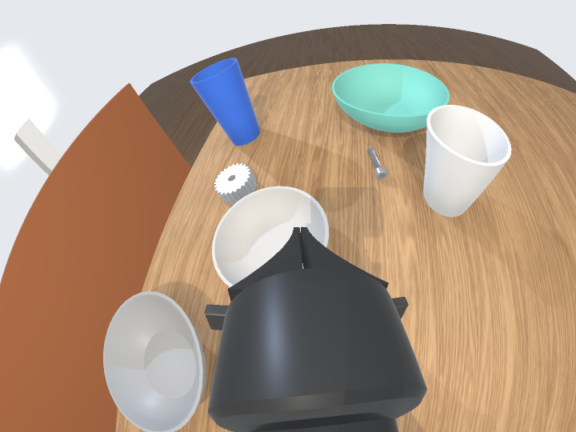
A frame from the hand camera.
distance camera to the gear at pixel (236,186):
24 centimetres
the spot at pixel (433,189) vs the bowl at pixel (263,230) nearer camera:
The spot at pixel (433,189)
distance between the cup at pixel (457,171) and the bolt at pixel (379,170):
9 centimetres
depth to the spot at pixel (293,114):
33 centimetres
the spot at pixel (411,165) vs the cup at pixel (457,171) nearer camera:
The cup at pixel (457,171)
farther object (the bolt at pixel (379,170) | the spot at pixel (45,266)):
The spot at pixel (45,266)
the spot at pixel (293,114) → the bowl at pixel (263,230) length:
20 centimetres
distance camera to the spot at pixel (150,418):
12 centimetres
